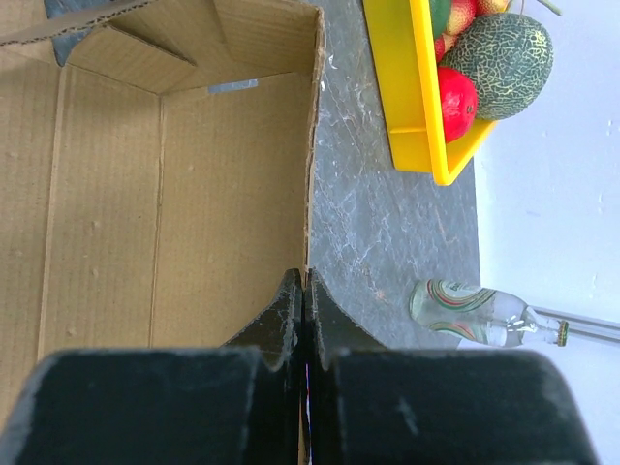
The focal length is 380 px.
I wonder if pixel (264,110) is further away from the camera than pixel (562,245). no
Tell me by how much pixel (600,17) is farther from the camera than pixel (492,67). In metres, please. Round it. 0.08
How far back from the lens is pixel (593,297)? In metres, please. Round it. 0.65
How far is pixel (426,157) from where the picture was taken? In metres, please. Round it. 0.37
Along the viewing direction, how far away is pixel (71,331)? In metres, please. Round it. 0.17
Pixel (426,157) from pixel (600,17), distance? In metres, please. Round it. 0.33
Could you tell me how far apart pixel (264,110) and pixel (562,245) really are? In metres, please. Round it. 0.64
